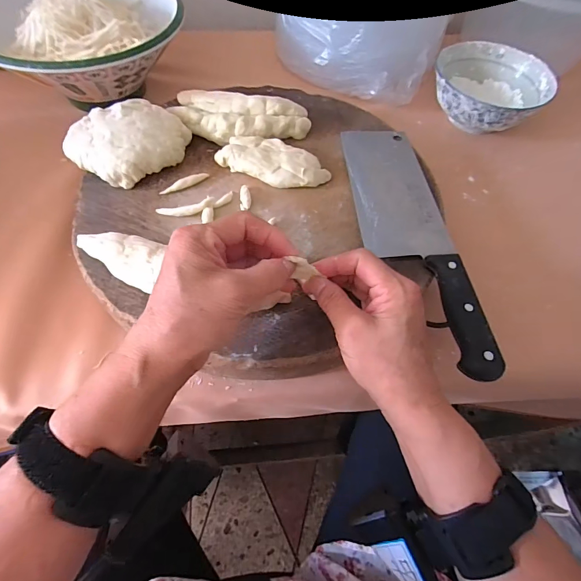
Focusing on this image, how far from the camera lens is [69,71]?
0.37 meters

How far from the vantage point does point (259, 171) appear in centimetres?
36.6

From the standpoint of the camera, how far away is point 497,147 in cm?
47.9

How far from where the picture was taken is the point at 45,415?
0.20m

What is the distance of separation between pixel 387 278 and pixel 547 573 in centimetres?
18.8

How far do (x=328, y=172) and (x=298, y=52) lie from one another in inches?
9.80

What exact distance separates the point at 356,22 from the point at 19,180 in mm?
438

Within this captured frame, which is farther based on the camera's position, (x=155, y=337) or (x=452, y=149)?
(x=452, y=149)

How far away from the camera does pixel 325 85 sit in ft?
1.68

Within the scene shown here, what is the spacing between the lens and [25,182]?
41.4 cm

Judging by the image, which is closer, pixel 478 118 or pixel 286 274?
pixel 286 274

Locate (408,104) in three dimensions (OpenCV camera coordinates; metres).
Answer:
(0.166, -0.262, 0.516)

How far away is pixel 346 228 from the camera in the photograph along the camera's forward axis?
13.83 inches

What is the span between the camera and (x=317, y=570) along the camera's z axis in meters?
0.36

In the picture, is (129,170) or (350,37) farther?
(350,37)

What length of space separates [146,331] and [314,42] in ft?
1.52

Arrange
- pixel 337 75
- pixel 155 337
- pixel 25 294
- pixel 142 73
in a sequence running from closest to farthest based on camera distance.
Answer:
pixel 155 337, pixel 25 294, pixel 142 73, pixel 337 75

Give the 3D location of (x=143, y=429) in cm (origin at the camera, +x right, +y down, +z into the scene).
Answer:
(-8.5, 8.0, 21.1)

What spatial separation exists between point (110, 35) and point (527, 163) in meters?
0.52

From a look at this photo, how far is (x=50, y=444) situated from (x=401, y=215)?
322 millimetres

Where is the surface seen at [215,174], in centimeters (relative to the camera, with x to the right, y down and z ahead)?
(-7.8, -12.1, 38.0)

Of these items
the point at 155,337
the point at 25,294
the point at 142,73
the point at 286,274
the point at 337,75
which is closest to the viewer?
the point at 155,337

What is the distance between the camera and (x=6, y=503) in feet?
0.58
